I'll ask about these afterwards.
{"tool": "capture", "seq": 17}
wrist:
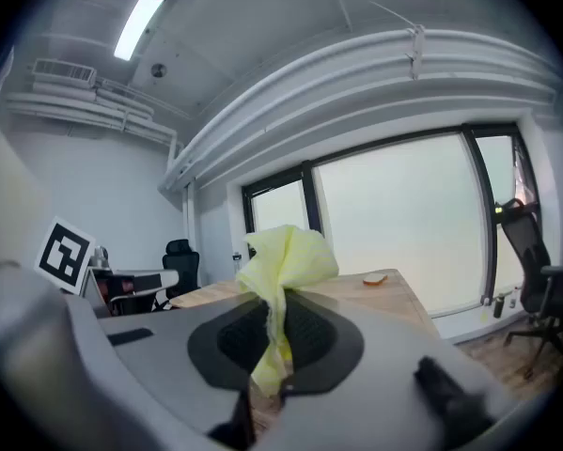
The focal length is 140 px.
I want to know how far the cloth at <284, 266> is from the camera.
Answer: 11 centimeters
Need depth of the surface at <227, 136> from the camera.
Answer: 112 centimeters
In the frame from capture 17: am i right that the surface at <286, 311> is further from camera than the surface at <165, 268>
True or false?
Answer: False
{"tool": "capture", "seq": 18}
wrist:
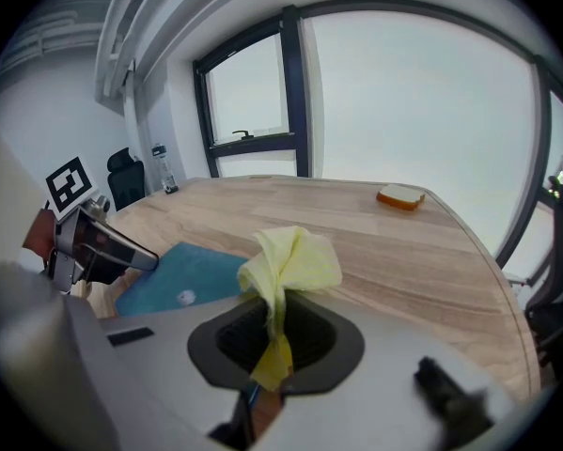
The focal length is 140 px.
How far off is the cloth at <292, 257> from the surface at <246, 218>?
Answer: 20 centimeters
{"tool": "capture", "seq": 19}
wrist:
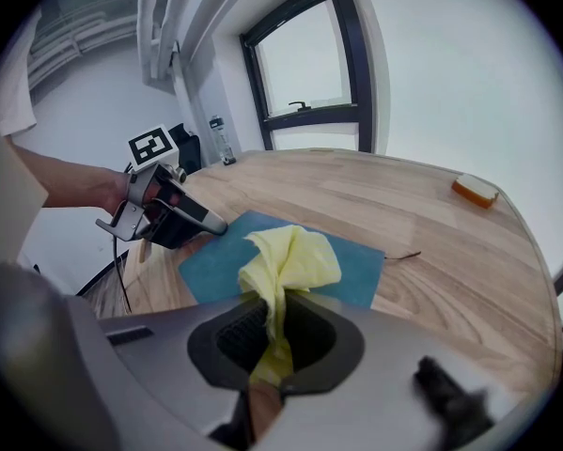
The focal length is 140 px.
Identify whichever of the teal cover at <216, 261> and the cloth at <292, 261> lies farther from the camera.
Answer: The teal cover
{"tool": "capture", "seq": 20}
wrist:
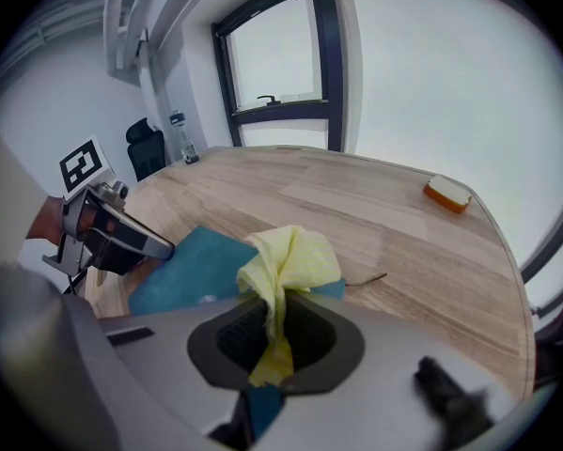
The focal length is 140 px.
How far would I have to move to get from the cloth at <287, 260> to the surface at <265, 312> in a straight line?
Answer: 4 centimeters
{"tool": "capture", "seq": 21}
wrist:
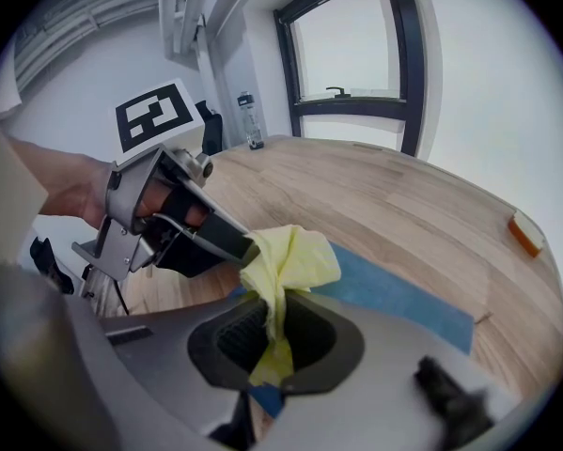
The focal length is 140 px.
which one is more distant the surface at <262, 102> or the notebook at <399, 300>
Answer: The surface at <262, 102>
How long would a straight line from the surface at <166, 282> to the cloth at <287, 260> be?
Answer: 17 centimeters
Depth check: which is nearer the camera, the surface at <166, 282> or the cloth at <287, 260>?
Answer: The cloth at <287, 260>
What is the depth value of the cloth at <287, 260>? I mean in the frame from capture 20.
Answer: 11 centimeters
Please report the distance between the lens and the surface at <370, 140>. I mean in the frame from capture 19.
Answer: 62 centimeters
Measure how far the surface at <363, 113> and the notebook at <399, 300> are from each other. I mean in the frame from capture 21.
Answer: 97 centimeters
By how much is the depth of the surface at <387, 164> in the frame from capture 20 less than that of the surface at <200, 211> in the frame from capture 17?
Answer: 166 centimeters
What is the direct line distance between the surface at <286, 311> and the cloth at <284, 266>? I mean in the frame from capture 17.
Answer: 3 centimeters
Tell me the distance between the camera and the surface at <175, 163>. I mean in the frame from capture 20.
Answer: 71 centimeters
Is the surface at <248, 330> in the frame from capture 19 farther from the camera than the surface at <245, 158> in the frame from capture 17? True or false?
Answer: False
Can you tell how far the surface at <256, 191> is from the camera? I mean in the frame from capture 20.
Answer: 28 centimeters
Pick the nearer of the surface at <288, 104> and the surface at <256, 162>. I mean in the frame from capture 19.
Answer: The surface at <256, 162>
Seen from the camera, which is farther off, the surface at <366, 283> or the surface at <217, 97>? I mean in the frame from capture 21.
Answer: The surface at <217, 97>
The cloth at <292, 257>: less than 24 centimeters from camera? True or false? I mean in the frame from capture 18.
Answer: True
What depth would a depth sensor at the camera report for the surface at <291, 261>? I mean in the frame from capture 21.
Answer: 11 centimeters
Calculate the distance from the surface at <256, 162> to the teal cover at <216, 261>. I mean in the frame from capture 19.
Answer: 55 centimeters
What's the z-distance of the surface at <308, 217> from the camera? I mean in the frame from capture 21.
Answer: 20 centimeters
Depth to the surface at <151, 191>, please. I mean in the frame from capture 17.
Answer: 168 centimeters
